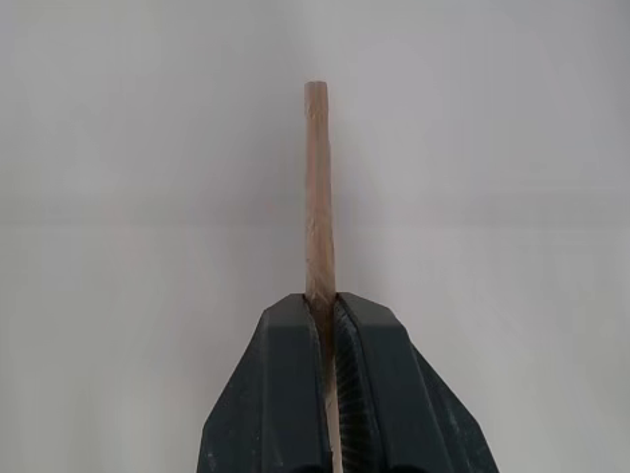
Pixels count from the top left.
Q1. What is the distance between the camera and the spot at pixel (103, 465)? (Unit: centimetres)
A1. 15 cm

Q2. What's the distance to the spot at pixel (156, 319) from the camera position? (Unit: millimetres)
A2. 170 mm

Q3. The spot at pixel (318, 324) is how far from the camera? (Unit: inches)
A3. 4 in

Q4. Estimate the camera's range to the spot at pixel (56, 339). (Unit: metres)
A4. 0.16 m

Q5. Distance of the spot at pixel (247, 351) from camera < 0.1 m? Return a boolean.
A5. true

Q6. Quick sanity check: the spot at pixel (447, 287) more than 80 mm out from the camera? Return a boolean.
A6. true

